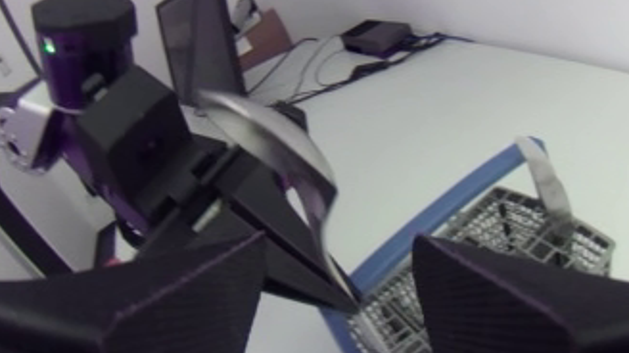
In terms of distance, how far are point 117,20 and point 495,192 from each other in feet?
1.199

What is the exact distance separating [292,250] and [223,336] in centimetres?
10.3

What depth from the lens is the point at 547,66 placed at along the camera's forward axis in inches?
29.55

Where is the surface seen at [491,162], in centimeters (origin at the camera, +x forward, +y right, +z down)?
(29.5, 12.7, -0.9)

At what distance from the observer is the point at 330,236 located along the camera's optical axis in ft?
2.183

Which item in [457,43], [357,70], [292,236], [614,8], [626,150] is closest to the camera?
[292,236]

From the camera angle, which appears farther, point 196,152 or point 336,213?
point 336,213

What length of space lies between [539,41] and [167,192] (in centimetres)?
84.7

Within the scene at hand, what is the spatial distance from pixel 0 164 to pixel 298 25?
6.228ft

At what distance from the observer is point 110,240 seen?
9.154 ft

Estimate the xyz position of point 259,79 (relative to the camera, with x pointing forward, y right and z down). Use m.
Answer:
(1.517, -0.197, -0.342)

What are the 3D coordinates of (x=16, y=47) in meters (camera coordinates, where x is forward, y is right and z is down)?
(2.259, -1.961, -0.771)

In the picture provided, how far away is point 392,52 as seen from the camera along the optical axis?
1.134m

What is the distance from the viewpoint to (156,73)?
266.5 centimetres

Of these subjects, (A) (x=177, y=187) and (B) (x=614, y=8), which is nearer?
(A) (x=177, y=187)

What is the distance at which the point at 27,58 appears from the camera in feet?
7.603

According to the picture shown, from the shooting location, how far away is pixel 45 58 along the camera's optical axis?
20.6 cm

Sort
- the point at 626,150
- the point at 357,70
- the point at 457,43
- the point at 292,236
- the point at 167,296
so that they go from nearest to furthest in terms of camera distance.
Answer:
the point at 167,296 → the point at 292,236 → the point at 626,150 → the point at 457,43 → the point at 357,70

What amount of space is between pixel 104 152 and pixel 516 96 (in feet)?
2.398

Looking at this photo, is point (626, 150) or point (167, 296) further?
point (626, 150)

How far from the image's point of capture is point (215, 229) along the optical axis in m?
0.192

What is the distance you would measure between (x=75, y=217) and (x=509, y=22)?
289.4 centimetres

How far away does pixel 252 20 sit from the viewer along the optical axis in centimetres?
149.7
